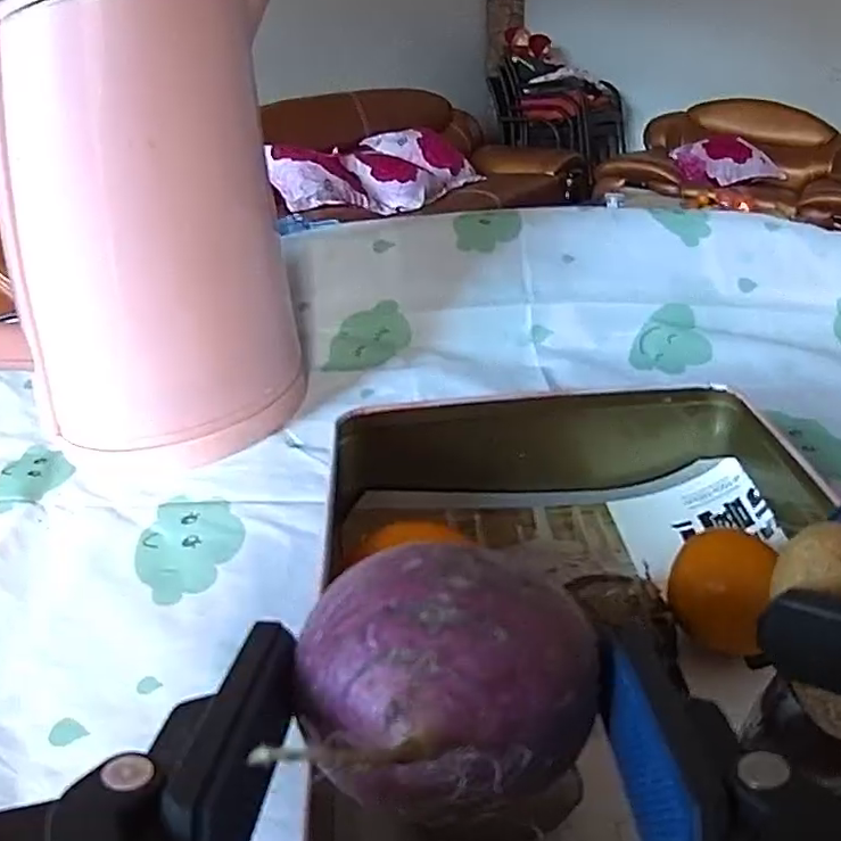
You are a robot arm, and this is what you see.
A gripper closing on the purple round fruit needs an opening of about two inches.
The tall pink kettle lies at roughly eleven inches from the camera.
